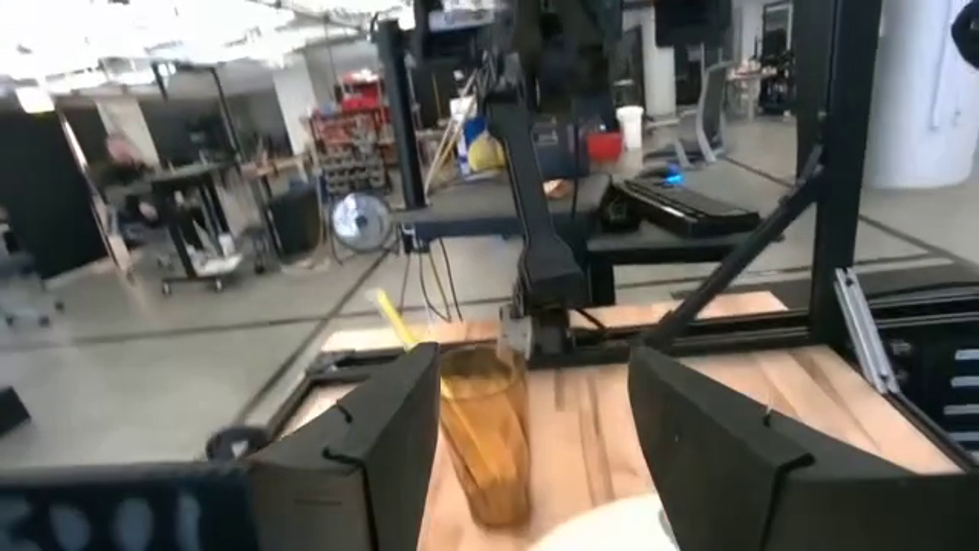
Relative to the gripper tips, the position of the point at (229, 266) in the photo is higher.
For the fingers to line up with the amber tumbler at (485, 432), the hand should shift 2 centimeters left.
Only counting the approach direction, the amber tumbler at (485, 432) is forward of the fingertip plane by 26 centimeters.
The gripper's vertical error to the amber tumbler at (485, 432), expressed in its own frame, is 21 centimeters down.
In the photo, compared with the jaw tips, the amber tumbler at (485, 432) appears lower.
